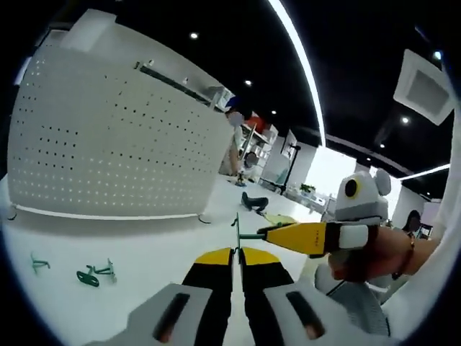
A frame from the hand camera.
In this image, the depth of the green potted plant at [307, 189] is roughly 145.3 in.
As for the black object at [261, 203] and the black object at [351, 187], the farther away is the black object at [261, 203].
